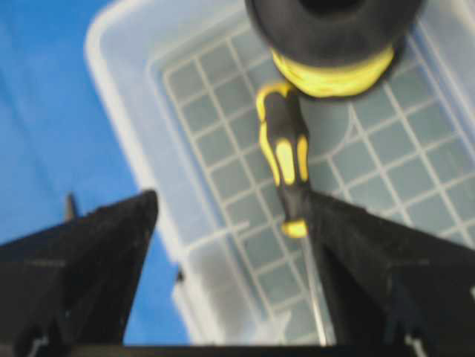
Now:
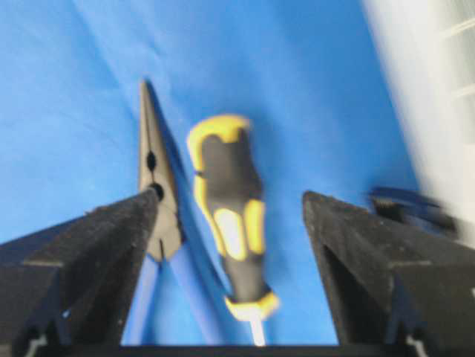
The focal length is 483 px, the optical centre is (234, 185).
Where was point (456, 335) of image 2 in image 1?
on the gripper
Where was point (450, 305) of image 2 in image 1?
on the gripper
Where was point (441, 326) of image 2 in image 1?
on the gripper
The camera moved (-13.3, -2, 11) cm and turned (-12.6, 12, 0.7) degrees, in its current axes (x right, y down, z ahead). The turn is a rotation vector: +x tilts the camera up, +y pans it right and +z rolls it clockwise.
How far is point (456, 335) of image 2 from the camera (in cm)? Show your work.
In image 1: it moves with the camera, so can't triangulate
Depth by eye ≈ 7.8 cm
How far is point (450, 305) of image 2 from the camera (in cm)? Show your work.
In image 1: it moves with the camera, so can't triangulate
Depth by eye ≈ 7.8 cm
